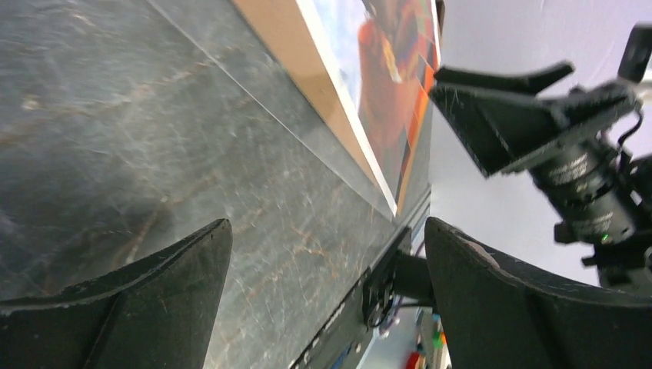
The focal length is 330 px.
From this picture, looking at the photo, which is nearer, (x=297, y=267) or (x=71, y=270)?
(x=71, y=270)

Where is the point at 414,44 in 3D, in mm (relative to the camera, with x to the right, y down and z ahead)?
(107, -183, 429)

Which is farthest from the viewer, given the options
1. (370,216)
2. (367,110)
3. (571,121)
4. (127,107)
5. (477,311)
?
(370,216)

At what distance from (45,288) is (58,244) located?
0.015 m

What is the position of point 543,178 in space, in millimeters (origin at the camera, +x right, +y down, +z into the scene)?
(180, -6, 281)

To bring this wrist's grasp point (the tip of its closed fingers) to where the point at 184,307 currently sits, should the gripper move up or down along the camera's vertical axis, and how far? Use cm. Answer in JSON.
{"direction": "down", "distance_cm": 1.8}

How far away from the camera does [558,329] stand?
6.2 cm

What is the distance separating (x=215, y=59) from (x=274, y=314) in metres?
0.169

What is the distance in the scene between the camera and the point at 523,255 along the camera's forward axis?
68.8 centimetres

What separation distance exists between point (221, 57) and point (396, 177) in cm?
32.4

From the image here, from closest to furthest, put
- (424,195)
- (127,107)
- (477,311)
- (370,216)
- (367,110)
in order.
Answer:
(477,311) → (127,107) → (367,110) → (370,216) → (424,195)

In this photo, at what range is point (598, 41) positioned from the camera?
542mm

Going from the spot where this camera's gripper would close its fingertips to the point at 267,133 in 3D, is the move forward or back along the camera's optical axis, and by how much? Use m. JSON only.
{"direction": "forward", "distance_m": 0.049}

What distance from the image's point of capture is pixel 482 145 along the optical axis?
0.257m

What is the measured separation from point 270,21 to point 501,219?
658mm

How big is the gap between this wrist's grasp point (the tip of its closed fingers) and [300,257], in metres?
0.111

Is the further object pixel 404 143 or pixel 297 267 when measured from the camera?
pixel 404 143

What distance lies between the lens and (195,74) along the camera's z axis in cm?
14.7

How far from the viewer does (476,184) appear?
69.2cm

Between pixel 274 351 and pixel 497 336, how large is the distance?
19.3 cm

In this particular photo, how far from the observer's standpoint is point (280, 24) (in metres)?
0.188

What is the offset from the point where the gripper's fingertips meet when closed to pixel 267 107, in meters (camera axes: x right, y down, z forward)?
(-0.035, -0.065, 0.045)

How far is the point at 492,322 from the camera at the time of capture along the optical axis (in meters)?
0.087

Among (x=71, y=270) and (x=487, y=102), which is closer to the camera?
(x=71, y=270)

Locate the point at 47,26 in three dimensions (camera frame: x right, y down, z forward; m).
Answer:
(-0.085, -0.048, 0.098)

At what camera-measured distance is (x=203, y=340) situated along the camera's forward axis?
114 millimetres

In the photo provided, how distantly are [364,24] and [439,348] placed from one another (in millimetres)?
881
